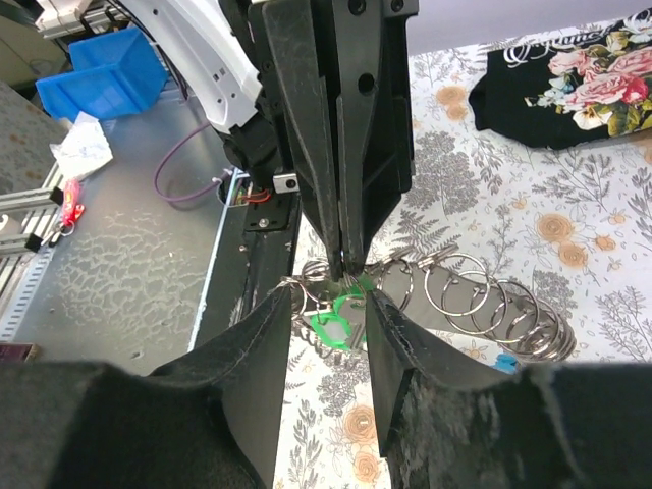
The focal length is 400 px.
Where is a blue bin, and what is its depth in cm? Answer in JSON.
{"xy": [118, 76], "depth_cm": 77.1}
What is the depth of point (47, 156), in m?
2.116
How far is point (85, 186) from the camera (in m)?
0.783
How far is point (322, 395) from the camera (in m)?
0.462
